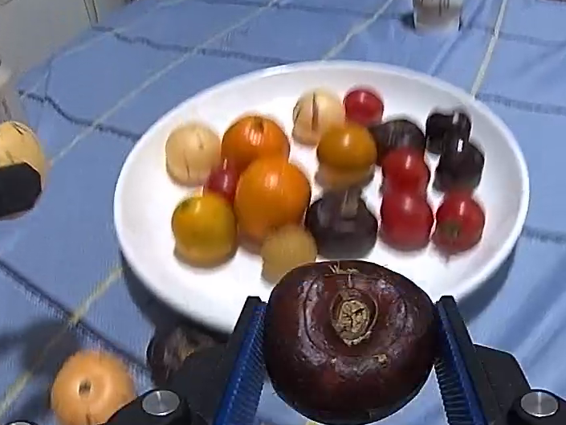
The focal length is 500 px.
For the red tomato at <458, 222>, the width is 27 mm.
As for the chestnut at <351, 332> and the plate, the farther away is the plate.
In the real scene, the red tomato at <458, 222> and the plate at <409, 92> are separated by 148 mm, point to point.
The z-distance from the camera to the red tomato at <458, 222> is 267 mm.
